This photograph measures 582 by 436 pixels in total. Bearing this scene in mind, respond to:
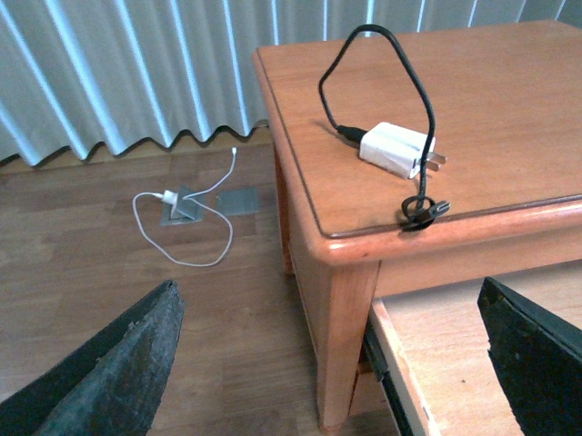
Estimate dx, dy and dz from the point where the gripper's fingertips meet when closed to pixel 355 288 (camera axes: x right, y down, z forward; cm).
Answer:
(4.3, 3.2, 19.2)

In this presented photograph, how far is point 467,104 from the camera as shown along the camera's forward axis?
1.269 feet

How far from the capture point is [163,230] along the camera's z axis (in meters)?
1.010

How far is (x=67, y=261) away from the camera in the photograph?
936 millimetres

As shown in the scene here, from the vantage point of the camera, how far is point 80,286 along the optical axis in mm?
874

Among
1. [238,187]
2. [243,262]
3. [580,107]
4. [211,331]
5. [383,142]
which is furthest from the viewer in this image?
[238,187]

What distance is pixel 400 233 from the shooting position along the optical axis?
247 mm

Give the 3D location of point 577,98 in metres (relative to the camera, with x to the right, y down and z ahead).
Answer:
(0.311, -0.135, 0.390)

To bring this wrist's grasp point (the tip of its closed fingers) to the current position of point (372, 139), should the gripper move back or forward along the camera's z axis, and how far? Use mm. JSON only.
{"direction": "forward", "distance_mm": 190}

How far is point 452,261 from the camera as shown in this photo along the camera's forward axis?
29.7 cm

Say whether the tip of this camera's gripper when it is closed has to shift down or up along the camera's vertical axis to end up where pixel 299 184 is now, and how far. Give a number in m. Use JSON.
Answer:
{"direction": "up", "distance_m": 0.052}

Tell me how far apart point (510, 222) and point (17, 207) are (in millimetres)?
1303

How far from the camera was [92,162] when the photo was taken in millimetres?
1274

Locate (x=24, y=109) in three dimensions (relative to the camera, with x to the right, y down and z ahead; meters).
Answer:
(-0.827, -0.353, 1.114)

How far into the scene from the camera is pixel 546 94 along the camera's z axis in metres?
0.400

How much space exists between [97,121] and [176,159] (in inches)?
10.65

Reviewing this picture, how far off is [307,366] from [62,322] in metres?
0.553

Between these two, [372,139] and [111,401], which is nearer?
[111,401]

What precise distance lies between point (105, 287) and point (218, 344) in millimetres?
337

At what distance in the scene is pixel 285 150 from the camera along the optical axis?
33.0 cm

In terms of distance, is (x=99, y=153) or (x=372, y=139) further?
(x=99, y=153)

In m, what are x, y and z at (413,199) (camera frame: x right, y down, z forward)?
(0.079, -0.015, 0.235)

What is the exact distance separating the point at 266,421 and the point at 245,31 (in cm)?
102.4

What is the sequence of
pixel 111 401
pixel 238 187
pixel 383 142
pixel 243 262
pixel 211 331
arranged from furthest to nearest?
pixel 238 187 > pixel 243 262 > pixel 211 331 > pixel 383 142 > pixel 111 401

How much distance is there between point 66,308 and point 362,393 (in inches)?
27.94

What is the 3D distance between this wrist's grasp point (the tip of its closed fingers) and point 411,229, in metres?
0.160

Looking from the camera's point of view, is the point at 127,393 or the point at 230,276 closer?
the point at 127,393
